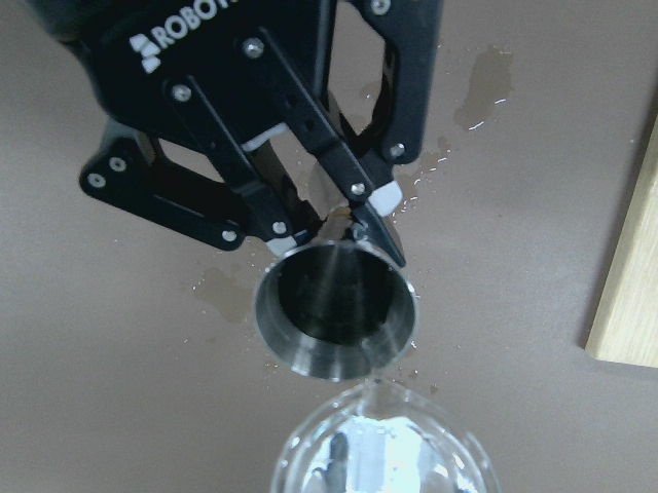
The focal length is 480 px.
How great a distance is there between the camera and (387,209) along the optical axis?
0.192m

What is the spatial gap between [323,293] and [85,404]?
0.326m

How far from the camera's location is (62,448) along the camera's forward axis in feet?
1.330

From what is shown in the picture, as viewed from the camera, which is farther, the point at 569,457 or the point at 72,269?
the point at 569,457

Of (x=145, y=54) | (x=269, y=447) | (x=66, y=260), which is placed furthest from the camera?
(x=269, y=447)

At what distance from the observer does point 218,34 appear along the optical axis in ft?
0.476

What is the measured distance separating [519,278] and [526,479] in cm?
19.2

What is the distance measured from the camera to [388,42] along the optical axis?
0.490ft

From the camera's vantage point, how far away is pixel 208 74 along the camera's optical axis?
0.497ft

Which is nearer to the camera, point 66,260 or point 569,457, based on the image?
point 66,260

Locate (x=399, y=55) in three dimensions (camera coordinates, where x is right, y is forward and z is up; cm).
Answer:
(2.2, 15.1, 6.0)

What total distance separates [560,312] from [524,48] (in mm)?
209

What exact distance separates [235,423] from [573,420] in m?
0.293

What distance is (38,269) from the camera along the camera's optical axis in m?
0.367

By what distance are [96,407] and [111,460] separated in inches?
2.08

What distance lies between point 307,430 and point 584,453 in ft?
0.816

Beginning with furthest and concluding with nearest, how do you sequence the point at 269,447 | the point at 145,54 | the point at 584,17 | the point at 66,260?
the point at 269,447 > the point at 66,260 > the point at 584,17 > the point at 145,54

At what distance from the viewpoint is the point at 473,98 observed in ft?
1.138

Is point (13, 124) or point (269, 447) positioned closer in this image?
point (13, 124)

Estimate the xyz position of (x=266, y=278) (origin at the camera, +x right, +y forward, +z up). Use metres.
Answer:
(-0.019, 0.146, -0.010)

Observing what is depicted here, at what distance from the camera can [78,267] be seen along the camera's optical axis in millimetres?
368

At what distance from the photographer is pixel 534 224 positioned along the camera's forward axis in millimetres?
371

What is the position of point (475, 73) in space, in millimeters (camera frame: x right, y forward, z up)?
(105, 343, 124)
